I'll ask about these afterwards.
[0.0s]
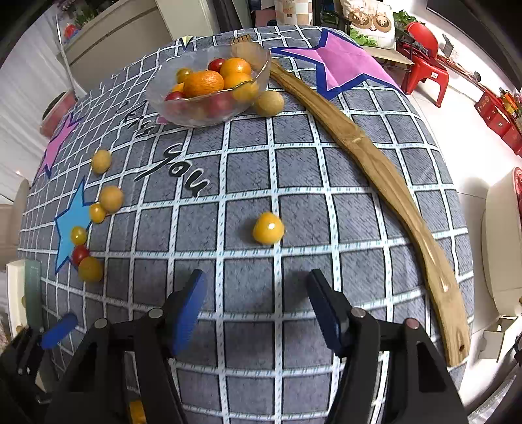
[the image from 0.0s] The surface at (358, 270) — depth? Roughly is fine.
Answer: 12 cm
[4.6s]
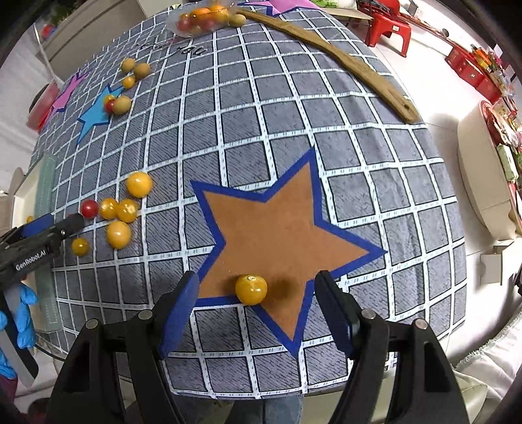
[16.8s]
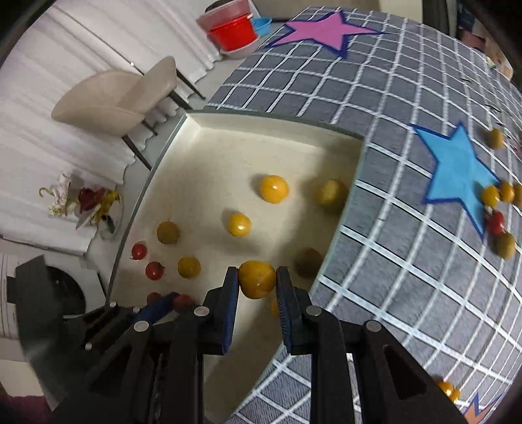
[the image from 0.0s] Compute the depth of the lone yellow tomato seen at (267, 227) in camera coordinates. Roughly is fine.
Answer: 12 cm
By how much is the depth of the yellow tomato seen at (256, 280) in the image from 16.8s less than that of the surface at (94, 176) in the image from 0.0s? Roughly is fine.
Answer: 8 cm
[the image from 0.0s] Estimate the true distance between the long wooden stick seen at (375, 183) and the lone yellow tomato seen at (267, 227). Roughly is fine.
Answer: 9 cm
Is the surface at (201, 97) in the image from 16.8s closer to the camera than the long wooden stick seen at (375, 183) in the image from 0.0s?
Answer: no
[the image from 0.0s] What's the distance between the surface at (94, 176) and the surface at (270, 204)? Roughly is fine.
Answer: 22 cm
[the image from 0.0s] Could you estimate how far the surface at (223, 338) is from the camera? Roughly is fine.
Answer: 12 cm
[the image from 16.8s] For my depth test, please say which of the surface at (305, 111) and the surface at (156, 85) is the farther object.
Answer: the surface at (156, 85)
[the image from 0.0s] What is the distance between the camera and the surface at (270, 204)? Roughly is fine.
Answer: 14 cm
